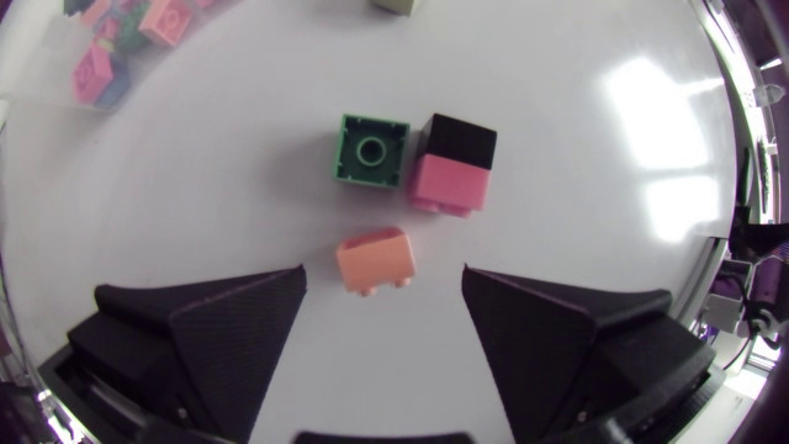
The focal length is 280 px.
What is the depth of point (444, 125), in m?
0.119
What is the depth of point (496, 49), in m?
0.151
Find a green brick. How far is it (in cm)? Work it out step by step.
Position in the image: (371, 147)
Endpoints: (338, 146), (403, 157)
Apparent size = √((403 - 338)² + (157 - 146)²) = 66 px
Actual size ≈ 3.1 cm
Depth = focal length × actual size / apparent size = 280 × 3.1 / 66 = 13.2 cm
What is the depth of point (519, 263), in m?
0.152
